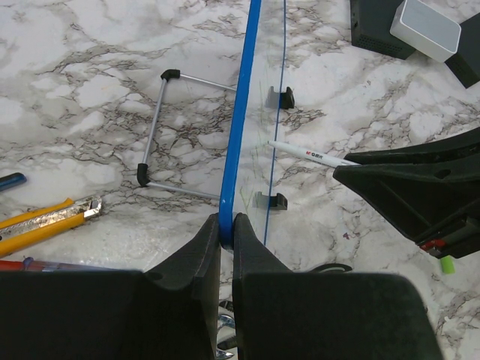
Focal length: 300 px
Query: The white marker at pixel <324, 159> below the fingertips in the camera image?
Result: No
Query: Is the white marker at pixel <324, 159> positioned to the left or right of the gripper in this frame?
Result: Right
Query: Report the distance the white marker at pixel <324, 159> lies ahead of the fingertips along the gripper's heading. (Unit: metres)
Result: About 0.095 m
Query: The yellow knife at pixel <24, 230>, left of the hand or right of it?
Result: Left
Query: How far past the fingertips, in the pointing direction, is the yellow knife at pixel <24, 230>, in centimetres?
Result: About 6.4 cm
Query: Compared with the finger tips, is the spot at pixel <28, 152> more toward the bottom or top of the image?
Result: Top
